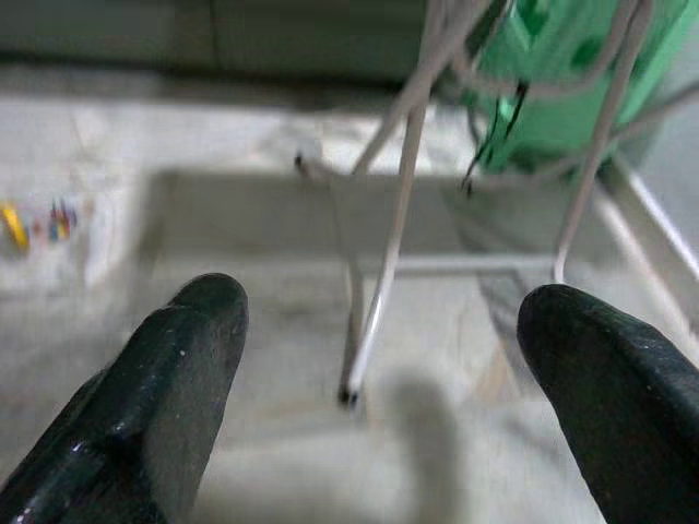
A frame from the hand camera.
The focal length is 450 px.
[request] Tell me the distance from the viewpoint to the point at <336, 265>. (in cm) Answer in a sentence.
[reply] The point at <336, 265> is at a depth of 88.8 cm.
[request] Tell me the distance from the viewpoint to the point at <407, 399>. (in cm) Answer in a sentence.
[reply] The point at <407, 399> is at a depth of 76.0 cm.
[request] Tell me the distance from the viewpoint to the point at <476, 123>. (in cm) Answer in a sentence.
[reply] The point at <476, 123> is at a depth of 125.8 cm.
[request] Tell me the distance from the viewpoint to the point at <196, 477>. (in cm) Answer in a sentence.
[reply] The point at <196, 477> is at a depth of 7.6 cm.
